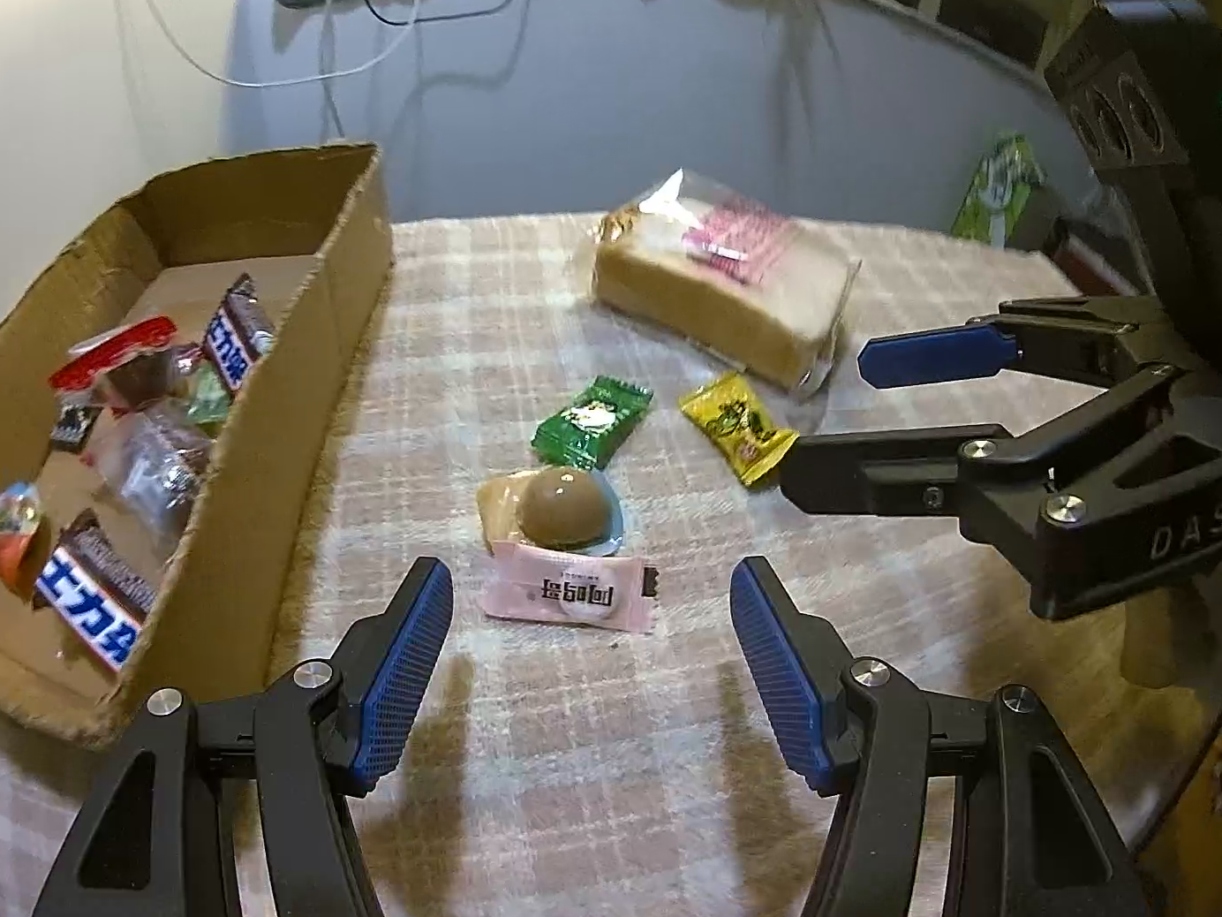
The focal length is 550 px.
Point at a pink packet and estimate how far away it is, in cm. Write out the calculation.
Position in the image: (546, 586)
Edge pixels: (493, 578), (654, 595)
Apparent size = sqrt((654 - 493)^2 + (595 - 578)^2) = 162 px
Real size ≈ 4.8 cm
Distance = focal length * real size / apparent size = 550 * 4.8 / 162 = 16.3 cm
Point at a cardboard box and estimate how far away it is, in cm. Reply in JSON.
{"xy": [300, 219], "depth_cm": 24.3}
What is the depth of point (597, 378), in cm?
21.0
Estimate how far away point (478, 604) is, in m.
0.150
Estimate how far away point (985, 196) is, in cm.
70.8
